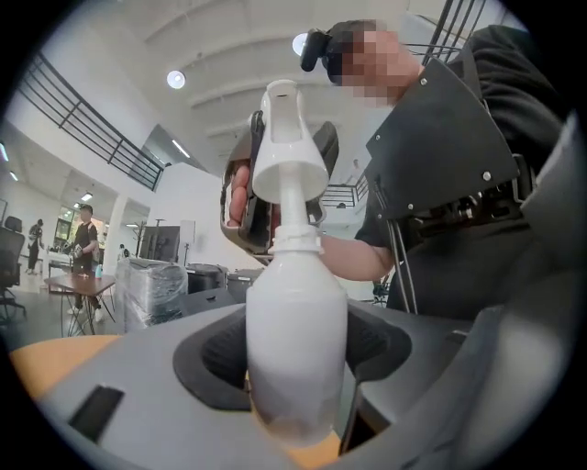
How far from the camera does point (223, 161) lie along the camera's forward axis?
301.11 inches

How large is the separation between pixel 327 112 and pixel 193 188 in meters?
6.185

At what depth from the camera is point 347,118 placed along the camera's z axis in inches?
198.76

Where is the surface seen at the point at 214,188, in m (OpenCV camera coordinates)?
(-2.234, -1.224, 3.510)

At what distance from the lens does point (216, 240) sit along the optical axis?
319.7 cm

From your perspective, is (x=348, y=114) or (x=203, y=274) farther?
(x=348, y=114)

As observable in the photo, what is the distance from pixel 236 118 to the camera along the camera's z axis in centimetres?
520.0

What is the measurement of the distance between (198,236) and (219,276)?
5.832 feet

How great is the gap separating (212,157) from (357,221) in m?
8.234

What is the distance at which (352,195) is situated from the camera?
5.780m

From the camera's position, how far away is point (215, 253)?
3.128 metres

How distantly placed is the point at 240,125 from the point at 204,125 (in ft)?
6.409

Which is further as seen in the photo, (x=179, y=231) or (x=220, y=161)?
(x=220, y=161)

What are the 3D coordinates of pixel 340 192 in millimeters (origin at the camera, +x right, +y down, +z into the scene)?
(2102, -1756, 5821)

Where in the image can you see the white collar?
(296,241)

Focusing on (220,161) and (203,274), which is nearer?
(203,274)

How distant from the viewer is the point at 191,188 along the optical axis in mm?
3562

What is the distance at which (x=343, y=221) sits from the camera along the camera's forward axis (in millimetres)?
5239
